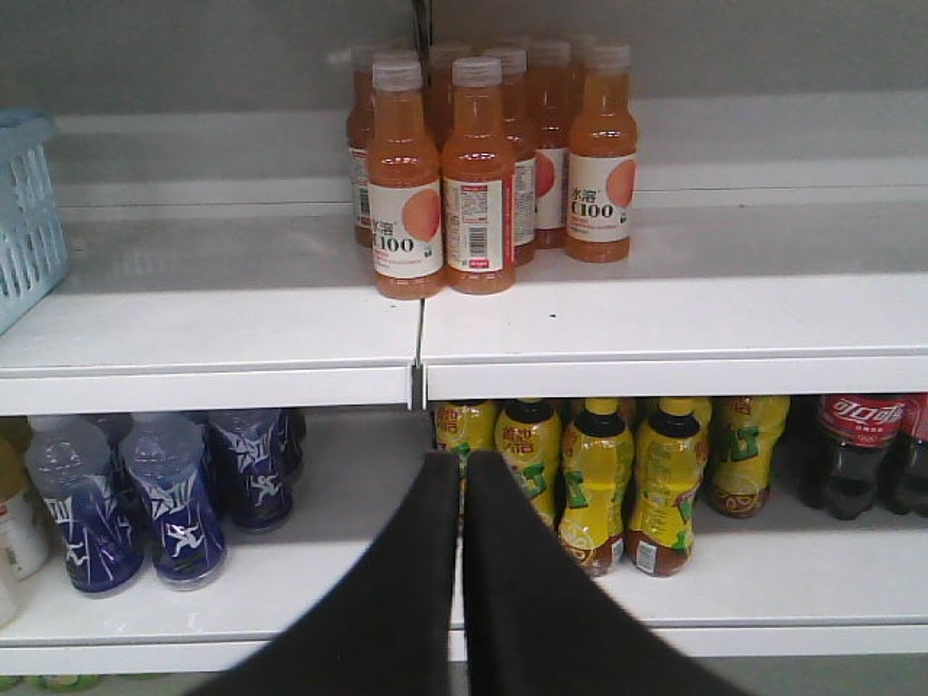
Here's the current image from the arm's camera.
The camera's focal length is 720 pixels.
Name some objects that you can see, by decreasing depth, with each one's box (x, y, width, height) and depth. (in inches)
1. dark cola bottle: [879, 393, 49, 123], 30.2 in
2. yellow bottle: [706, 396, 84, 122], 29.3 in
3. dark cola bottle: [803, 394, 100, 127], 29.1 in
4. yellow bottle: [434, 400, 65, 106], 28.4 in
5. orange sauce bottle: [347, 42, 39, 204], 27.7 in
6. yellow bottle: [494, 399, 67, 129], 27.1 in
7. orange sauce bottle: [566, 33, 31, 89], 26.6 in
8. orange sauce bottle: [528, 39, 42, 210], 26.4 in
9. yellow bottle: [558, 397, 77, 179], 26.2 in
10. yellow bottle: [625, 397, 80, 179], 26.2 in
11. orange sauce bottle: [566, 45, 72, 217], 25.9 in
12. orange sauce bottle: [484, 46, 54, 219], 25.3 in
13. orange sauce bottle: [425, 42, 46, 109], 24.2 in
14. orange sauce bottle: [441, 57, 74, 237], 23.4 in
15. orange sauce bottle: [368, 59, 76, 240], 23.2 in

